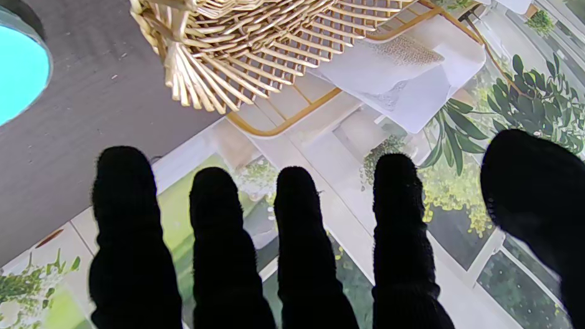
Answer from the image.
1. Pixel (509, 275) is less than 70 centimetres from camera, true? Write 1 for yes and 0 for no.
1
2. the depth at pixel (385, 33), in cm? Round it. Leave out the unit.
60
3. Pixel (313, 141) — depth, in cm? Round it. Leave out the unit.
52
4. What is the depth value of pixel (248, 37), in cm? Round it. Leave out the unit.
26
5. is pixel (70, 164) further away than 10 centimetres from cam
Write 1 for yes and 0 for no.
1
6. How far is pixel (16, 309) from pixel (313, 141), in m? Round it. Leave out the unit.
0.44
